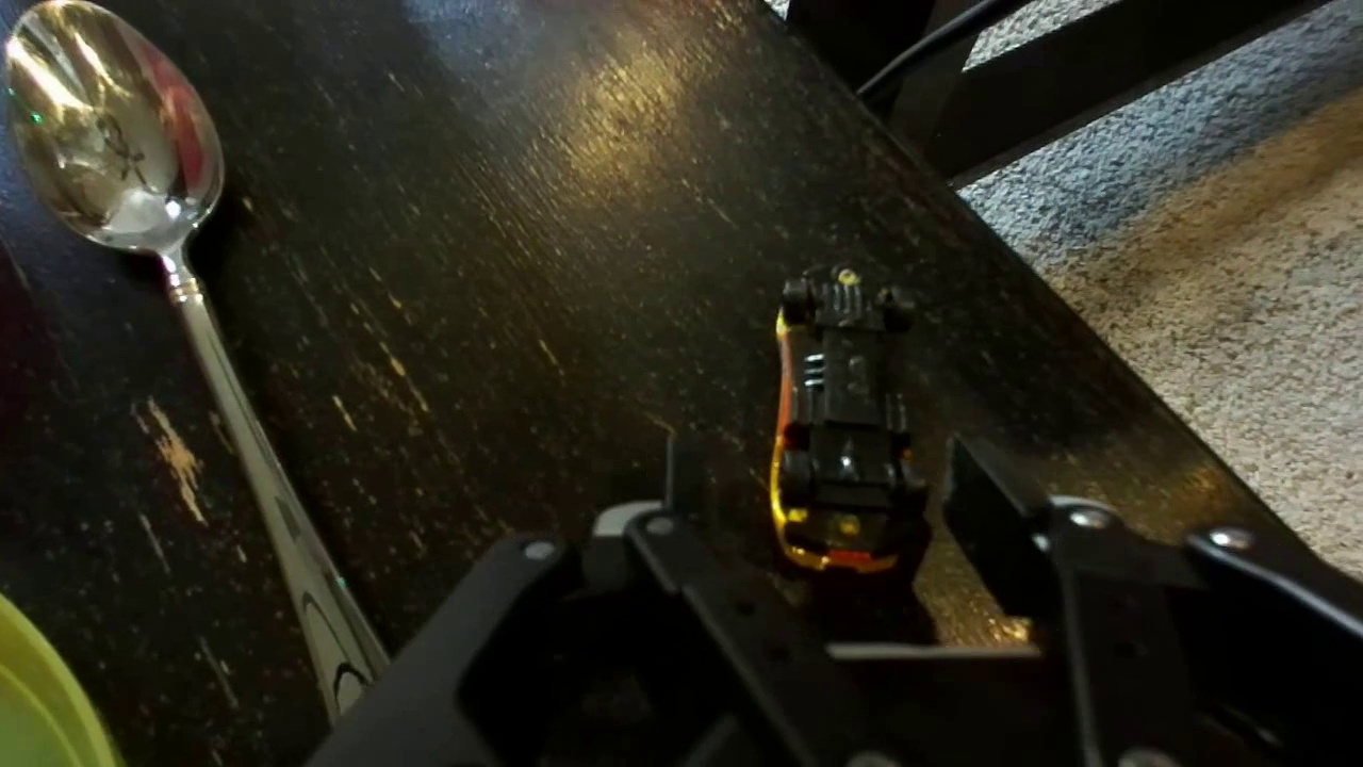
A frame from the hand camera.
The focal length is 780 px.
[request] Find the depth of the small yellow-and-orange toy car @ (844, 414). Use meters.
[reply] The camera is 0.166m from the small yellow-and-orange toy car @ (844, 414).
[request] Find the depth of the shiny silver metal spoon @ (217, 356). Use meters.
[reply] The camera is 0.177m from the shiny silver metal spoon @ (217, 356).
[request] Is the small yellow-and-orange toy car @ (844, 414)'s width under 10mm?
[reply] No.
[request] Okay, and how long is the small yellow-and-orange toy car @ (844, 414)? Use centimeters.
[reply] I make the small yellow-and-orange toy car @ (844, 414) about 7.2cm.
